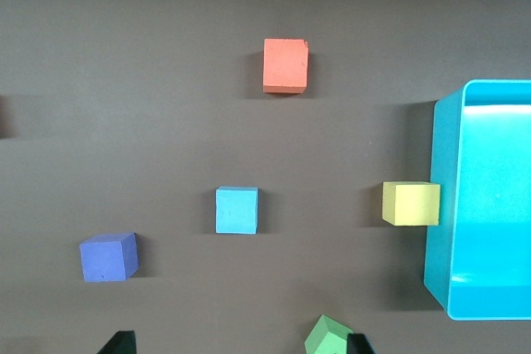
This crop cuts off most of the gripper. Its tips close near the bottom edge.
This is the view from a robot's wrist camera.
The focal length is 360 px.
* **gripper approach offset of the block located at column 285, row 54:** 34.3 centimeters
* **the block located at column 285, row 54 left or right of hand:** right
